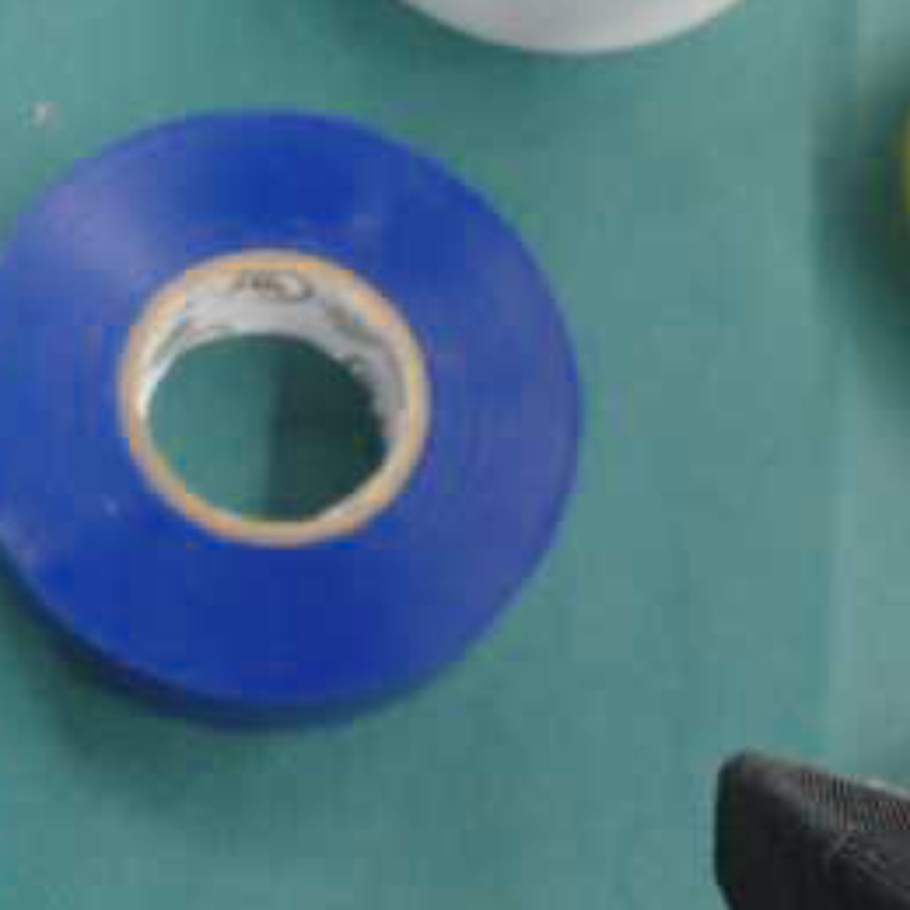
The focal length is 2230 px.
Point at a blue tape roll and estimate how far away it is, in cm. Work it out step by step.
Position in the image: (201, 229)
Endpoints: (49, 192), (484, 628)
Apparent size = √((484 - 49)² + (628 - 192)²) = 616 px
Physical size ≈ 7.4 cm
Distance from the camera = focal length · physical size / apparent size = 2230 · 7.4 / 616 = 26.8 cm
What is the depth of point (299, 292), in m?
0.273
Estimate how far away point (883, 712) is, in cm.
28.5
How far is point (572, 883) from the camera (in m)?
0.275
